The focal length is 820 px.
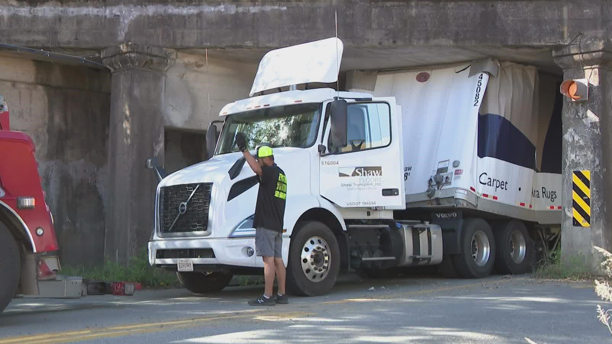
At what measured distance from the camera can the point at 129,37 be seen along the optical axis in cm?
1386

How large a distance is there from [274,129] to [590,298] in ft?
15.6

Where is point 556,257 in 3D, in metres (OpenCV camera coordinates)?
(4.20, 1.43, 13.63)

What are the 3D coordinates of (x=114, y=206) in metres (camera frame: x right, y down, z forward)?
(-3.23, 0.57, 13.81)

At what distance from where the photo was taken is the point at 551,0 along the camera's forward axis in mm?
13821

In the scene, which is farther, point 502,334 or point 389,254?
point 389,254

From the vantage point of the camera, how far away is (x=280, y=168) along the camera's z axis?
10111mm

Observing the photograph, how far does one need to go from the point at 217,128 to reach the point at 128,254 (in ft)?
9.38

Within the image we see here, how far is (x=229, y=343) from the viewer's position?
6.49 meters

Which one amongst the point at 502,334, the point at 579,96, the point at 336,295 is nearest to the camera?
the point at 502,334

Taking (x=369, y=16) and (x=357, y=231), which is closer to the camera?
(x=357, y=231)

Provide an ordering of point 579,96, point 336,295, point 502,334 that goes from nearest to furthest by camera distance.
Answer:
1. point 502,334
2. point 336,295
3. point 579,96

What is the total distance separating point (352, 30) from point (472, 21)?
6.75ft

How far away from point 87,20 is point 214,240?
5.69 meters

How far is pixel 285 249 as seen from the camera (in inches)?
407

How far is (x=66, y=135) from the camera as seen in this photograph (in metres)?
15.3

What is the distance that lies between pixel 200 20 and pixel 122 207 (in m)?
3.42

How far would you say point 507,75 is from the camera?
14.8 metres

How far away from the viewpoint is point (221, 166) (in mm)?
10667

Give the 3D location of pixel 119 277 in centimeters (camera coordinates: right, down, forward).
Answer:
(-292, 166, 1282)

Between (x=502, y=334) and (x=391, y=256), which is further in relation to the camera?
(x=391, y=256)

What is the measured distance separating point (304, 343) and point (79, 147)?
33.1ft

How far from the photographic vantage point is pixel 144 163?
1377 cm
